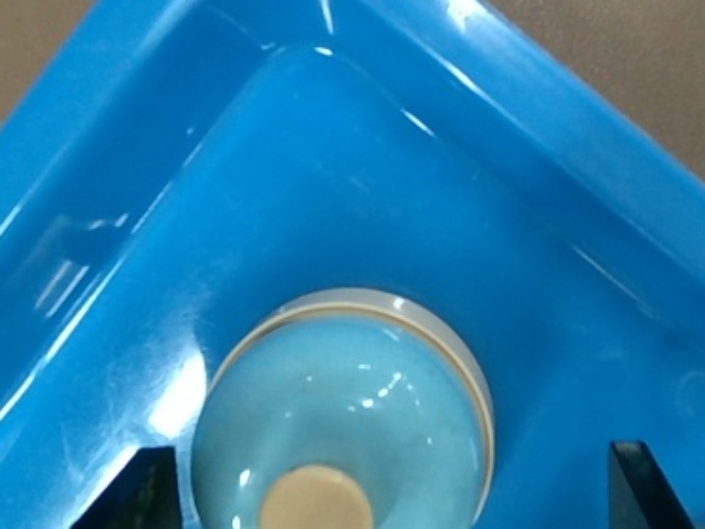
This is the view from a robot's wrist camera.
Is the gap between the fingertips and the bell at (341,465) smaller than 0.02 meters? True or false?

False

